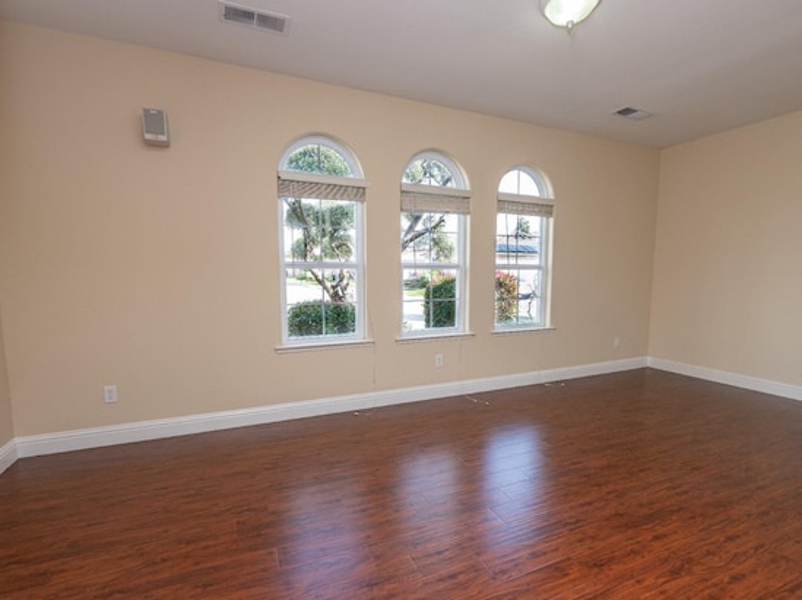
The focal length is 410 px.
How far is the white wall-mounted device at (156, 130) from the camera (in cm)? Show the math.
Edges: (153, 108), (156, 146)
Physical size ≈ 26.7 cm
Apparent size = sqrt((156 - 153)^2 + (146 - 108)^2) = 38 px
Depth = focal length * physical size / apparent size = 410 * 26.7 / 38 = 288.1 cm
